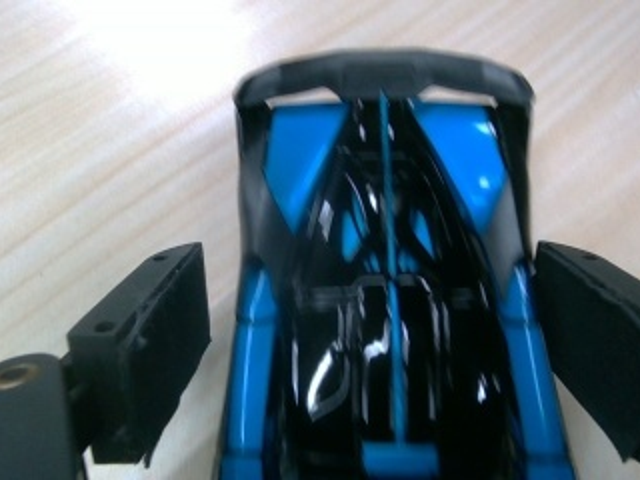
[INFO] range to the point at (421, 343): 0.07 metres
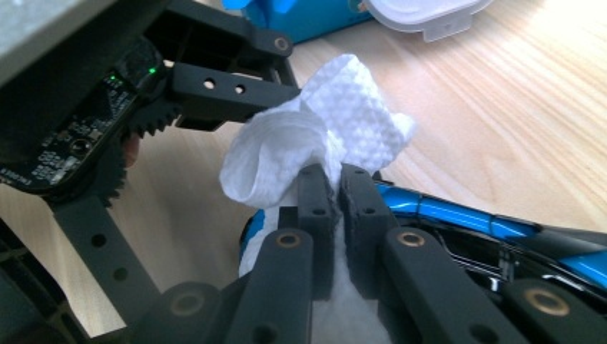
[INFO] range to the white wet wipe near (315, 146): 0.09 metres
